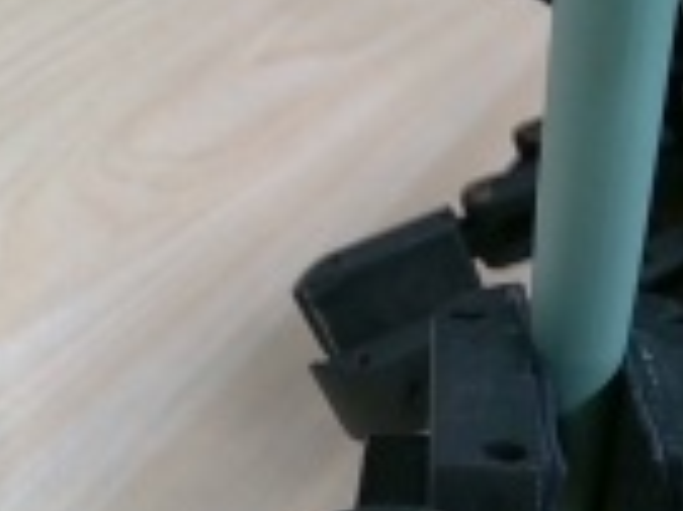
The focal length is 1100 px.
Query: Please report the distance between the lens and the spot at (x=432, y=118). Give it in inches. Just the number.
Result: 16.0
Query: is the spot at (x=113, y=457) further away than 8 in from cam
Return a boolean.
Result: True
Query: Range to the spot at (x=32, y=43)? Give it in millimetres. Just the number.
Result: 373
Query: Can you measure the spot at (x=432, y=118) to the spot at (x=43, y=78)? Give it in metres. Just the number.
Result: 0.132
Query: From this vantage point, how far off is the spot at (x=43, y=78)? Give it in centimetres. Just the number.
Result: 36.3
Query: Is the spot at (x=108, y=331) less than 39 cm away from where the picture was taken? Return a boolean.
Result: True
